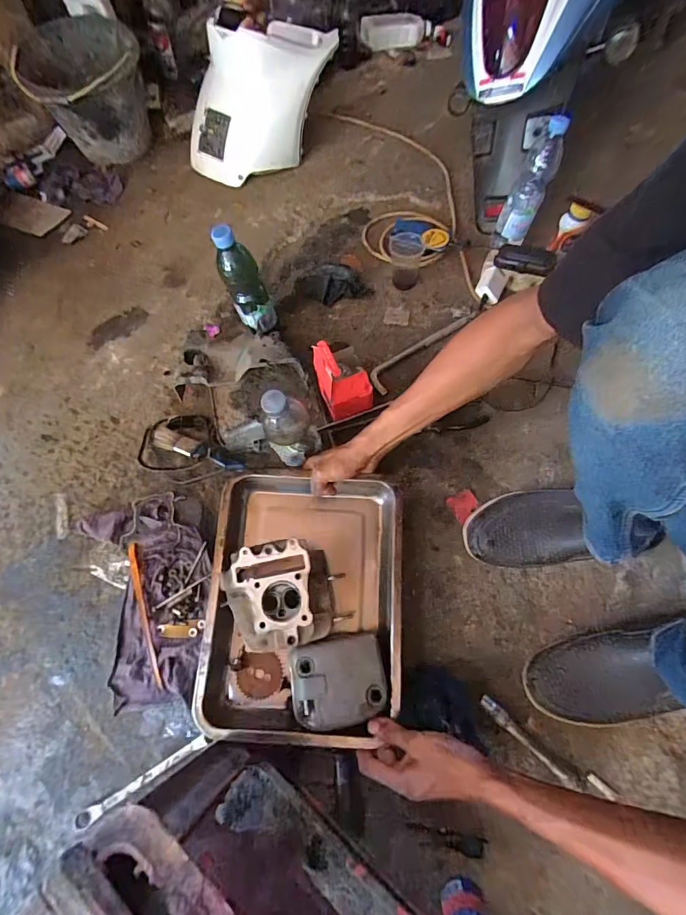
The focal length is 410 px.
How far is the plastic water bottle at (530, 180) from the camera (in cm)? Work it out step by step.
Edge pixels: (565, 114), (504, 244)
Real span parallel to the image plane ≈ 27.7 cm
Span in pixels = √((565 − 504)² + (244 − 114)²) = 144 px
Depth = focal length × real span ÷ span in pixels = 410 × 27.7 ÷ 144 = 78.9 cm
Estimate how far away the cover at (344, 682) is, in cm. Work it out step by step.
Edge pixels: (338, 635), (338, 731)
Real span parallel to the image plane ≈ 11.8 cm
Span in pixels = 731 − 635 = 96 px
Depth = focal length × real span ÷ span in pixels = 410 × 11.8 ÷ 96 = 50.4 cm
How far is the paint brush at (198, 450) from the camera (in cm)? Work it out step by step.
Edge pixels: (150, 437), (245, 464)
Real span parallel to the image plane ≈ 17.6 cm
Span in pixels = √((245 − 150)² + (464 − 437)²) = 99 px
Depth = focal length × real span ÷ span in pixels = 410 × 17.6 ÷ 99 = 72.9 cm
